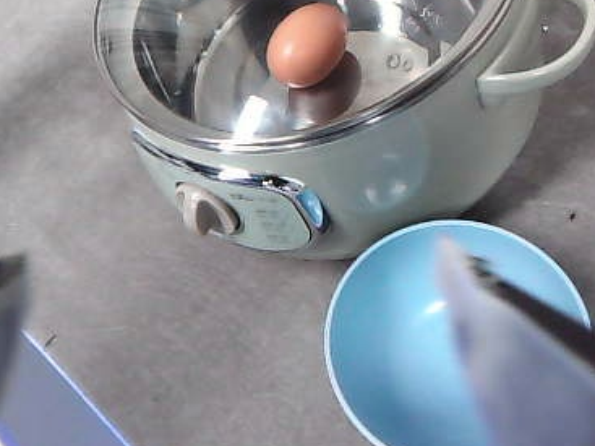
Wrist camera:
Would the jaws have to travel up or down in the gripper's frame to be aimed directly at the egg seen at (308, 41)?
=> It's down.
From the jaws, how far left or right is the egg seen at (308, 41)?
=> 4.2 cm right, approximately.
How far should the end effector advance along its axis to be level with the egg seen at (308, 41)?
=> 30.8 cm more.
